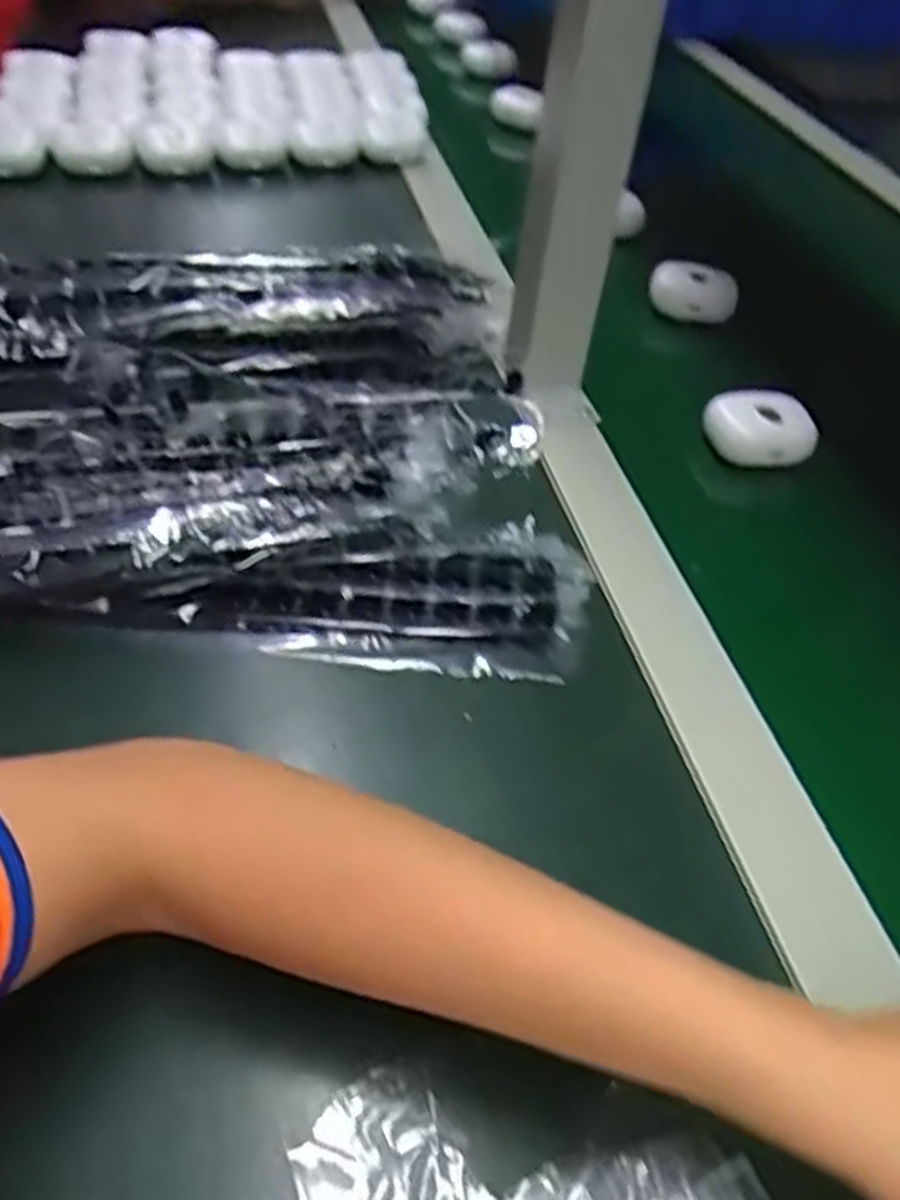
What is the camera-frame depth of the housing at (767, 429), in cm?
53.0
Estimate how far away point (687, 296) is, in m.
0.635
